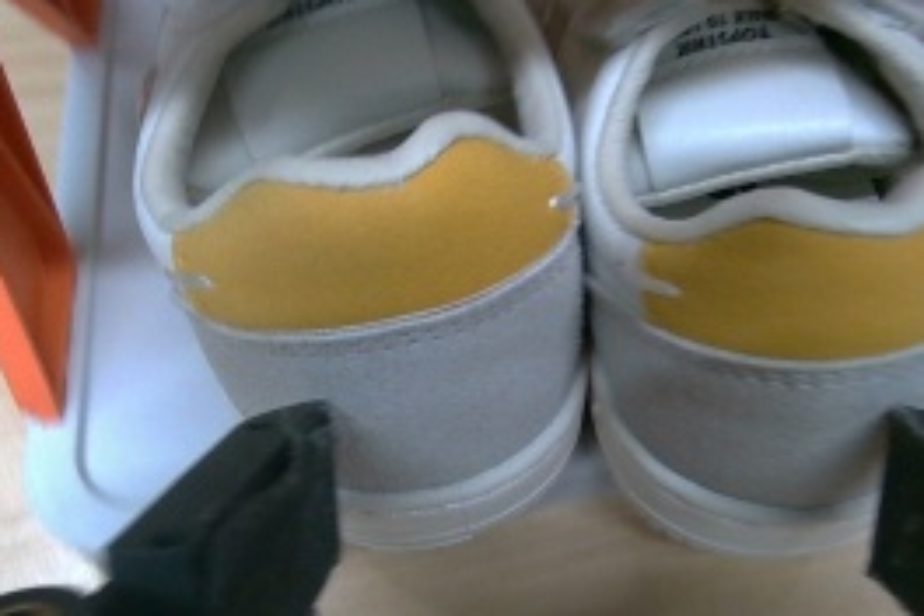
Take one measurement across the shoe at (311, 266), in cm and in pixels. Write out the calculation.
Physical size ≈ 4.8 cm
Opposite edges: (166, 266), (579, 266)
Apparent size = 579 − 166 = 413 px
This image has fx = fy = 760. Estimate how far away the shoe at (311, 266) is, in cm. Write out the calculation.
Distance = focal length × physical size / apparent size = 760 × 4.8 / 413 = 8.8 cm
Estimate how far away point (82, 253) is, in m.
0.165
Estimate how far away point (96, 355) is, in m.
0.155
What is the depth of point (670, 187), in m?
0.097
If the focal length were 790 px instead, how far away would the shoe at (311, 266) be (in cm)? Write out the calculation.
Distance = focal length × physical size / apparent size = 790 × 4.8 / 413 = 9.2 cm
